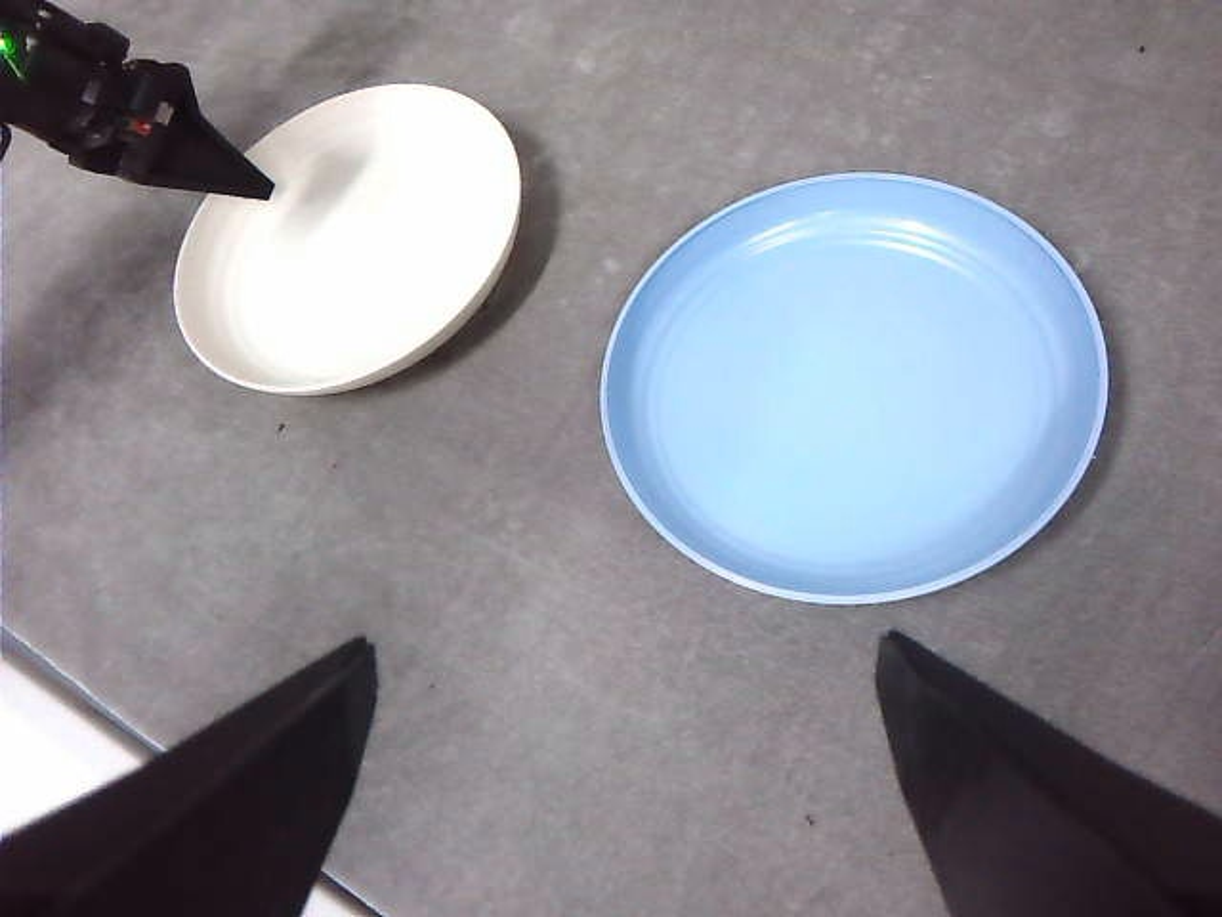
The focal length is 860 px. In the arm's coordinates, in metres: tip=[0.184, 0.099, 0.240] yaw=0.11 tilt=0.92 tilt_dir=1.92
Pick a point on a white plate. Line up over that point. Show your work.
White plate: at (312, 291)
Spot straight below the gripper: (803, 829)
Gap right in the picture ≈ -0.235 m
Gap up in the picture ≈ 0.269 m
Picture right, in the arm's axes = (cos(yaw), sin(yaw)) = (cos(0.11), sin(0.11)) = (0.994, 0.110)
Picture up, in the arm's axes = (-sin(yaw), cos(yaw)) = (-0.110, 0.994)
Move = gap right * picture right + gap up * picture up = -0.235 * (0.994, 0.110) + 0.269 * (-0.110, 0.994) = (-0.263, 0.242) m
Goal = tip + move = (0.184, 0.099) + (-0.263, 0.242) = (-0.079, 0.341) m
Distance to move = sqrt((-0.263)^2 + 0.242^2) = 0.357 m
Already lined up (within 0.02 m)? 0.357 >= 0.02, so no
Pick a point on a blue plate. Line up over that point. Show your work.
Blue plate: at (854, 373)
Spot straight below the gripper: (803, 829)
Gap right in the picture ≈ 0.040 m
Gap up in the picture ≈ 0.180 m
Picture right, in the arm's axes = (cos(yaw), sin(yaw)) = (cos(0.11), sin(0.11)) = (0.994, 0.110)
Picture up, in the arm's axes = (-sin(yaw), cos(yaw)) = (-0.110, 0.994)
Move = gap right * picture right + gap up * picture up = 0.040 * (0.994, 0.110) + 0.180 * (-0.110, 0.994) = (0.020, 0.183) m
Goal = tip + move = (0.184, 0.099) + (0.020, 0.183) = (0.204, 0.282) m
Distance to move = sqrt(0.020^2 + 0.183^2) = 0.184 m
Already lined up (within 0.02 m)? 0.184 >= 0.02, so no
